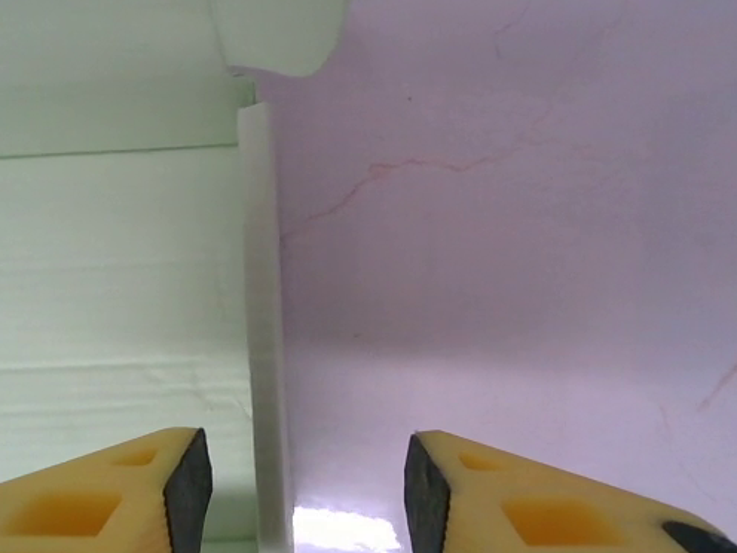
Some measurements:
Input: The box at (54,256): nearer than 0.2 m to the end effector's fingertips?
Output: yes
